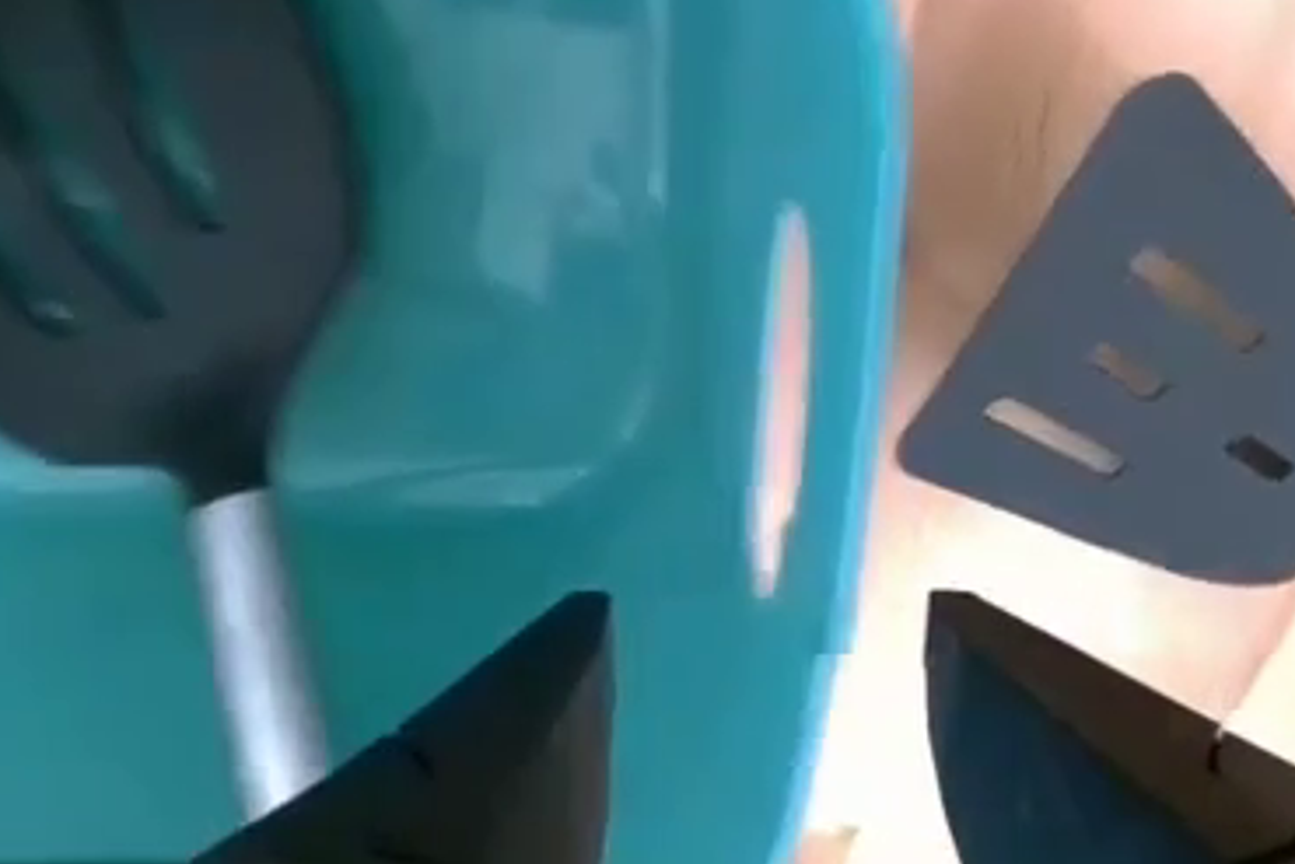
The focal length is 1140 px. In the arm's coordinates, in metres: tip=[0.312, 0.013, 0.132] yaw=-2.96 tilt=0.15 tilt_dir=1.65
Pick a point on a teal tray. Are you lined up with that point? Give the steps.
Teal tray: at (589, 232)
Going straight down, the gripper lands at: (734, 243)
Gap right in the picture ≈ -0.030 m
Gap up in the picture ≈ -0.002 m
Picture right, in the arm's axes = (cos(yaw), sin(yaw)) = (cos(-2.96), sin(-2.96)) = (-0.984, -0.181)
Picture up, in the arm's axes = (-sin(yaw), cos(yaw)) = (0.181, -0.984)
Move = gap right × picture right + gap up × picture up = -0.030 × (-0.984, -0.181) + (-0.002) × (0.181, -0.984) = (0.029, 0.007) m
Target = tip + move = (0.312, 0.013) + (0.029, 0.007) = (0.341, 0.020) m
Distance to move = √(0.029² + 0.007²) = 0.030 m
Lined up (within 0.02 m)? 0.030 ≥ 0.02, so no
